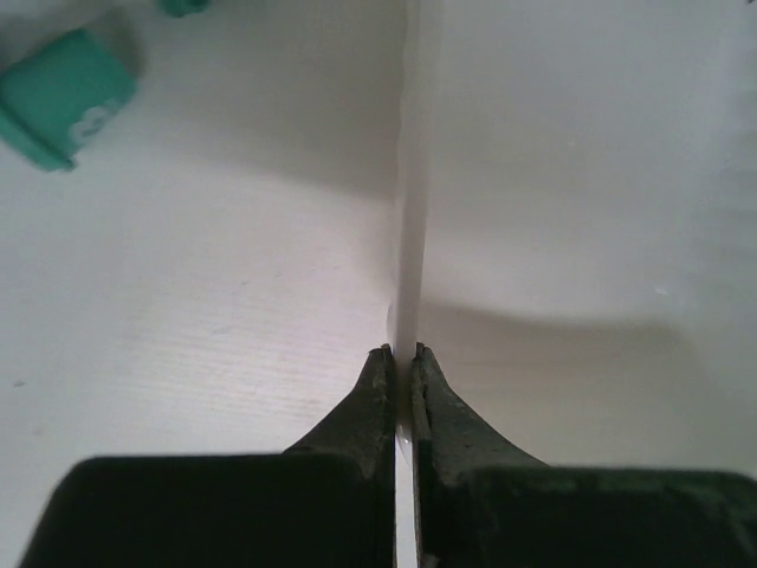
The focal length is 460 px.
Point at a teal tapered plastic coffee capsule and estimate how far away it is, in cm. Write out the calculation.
Position in the image: (62, 94)
Edges: (15, 147), (100, 45)
Size in the image = √((100 - 15)² + (147 - 45)²) = 133 px
True size ≈ 4.2 cm
Depth = focal length · true size / size in the image = 460 · 4.2 / 133 = 14.5 cm
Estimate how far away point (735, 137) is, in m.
0.214
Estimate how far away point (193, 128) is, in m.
0.175
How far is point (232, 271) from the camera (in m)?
0.195
